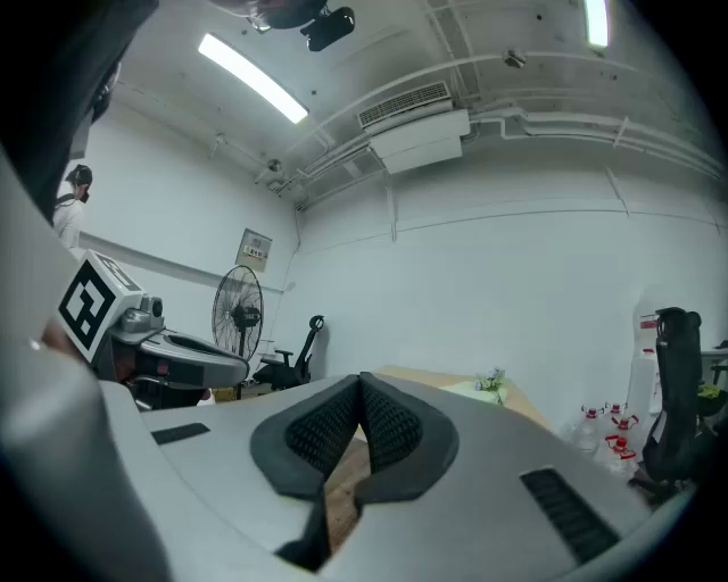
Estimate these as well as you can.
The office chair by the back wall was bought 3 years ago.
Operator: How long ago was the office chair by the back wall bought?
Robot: It was bought 3 years ago.
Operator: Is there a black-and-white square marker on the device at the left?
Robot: Yes, there is.
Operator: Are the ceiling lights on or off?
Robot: The ceiling lights are on.
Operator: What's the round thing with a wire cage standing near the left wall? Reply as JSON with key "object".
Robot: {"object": "fan"}
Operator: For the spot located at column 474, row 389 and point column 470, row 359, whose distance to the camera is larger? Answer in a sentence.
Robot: Of the spot located at column 474, row 389 and point column 470, row 359, the more remote from the camera is point column 470, row 359.
